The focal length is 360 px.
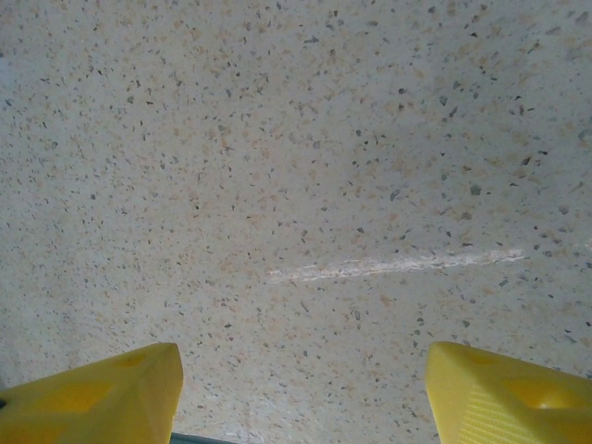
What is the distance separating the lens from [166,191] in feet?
0.62

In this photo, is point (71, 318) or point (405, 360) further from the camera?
point (71, 318)

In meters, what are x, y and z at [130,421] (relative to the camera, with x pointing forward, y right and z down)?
(0.067, -0.031, 0.037)

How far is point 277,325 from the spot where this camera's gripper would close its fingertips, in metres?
0.10

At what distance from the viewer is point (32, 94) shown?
0.662ft

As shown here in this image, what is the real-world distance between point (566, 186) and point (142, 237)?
201mm

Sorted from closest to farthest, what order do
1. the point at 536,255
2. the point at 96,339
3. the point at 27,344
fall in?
1. the point at 536,255
2. the point at 96,339
3. the point at 27,344

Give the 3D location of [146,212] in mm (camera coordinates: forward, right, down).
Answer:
(201, -84, -7)

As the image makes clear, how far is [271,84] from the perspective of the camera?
145 mm

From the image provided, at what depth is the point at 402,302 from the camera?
0.16 m

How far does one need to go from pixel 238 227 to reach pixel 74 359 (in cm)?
22.9

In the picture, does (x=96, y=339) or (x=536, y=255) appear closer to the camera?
(x=536, y=255)

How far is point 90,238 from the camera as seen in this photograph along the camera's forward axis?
9.05 inches

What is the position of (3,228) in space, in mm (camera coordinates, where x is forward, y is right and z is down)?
(268, -220, 2)

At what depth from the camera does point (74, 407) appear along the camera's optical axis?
2.78 inches

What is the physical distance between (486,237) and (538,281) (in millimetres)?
25

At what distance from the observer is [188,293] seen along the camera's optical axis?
0.695ft

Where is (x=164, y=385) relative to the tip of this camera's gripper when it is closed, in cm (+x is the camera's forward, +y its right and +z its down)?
(-1.1, -3.2, 0.2)

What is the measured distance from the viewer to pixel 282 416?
0.721 ft

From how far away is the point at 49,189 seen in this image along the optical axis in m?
0.23

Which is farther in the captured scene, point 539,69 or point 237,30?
point 237,30

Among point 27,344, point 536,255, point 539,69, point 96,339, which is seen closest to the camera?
point 539,69

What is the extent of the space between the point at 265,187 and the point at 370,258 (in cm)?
5.6

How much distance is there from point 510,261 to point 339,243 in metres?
0.07

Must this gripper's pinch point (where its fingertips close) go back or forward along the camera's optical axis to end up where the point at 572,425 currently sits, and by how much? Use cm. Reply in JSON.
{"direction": "back", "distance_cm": 3.7}

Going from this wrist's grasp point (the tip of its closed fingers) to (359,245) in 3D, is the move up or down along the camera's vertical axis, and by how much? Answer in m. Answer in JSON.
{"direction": "up", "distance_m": 0.026}

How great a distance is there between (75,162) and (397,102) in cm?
18.3
